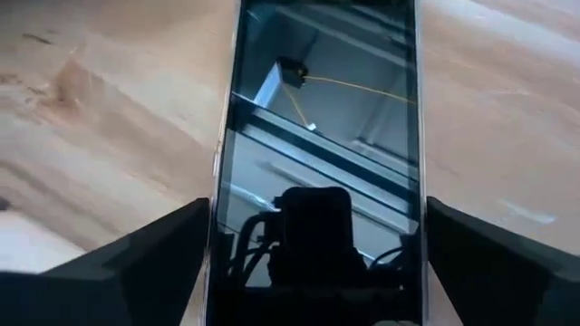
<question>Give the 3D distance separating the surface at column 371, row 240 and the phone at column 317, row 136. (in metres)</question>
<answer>It's about 0.045 metres.</answer>
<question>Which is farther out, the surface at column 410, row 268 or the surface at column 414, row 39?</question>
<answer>The surface at column 414, row 39 sits farther back.</answer>
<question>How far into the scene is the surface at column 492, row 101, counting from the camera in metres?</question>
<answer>I'd say 0.124 metres.</answer>
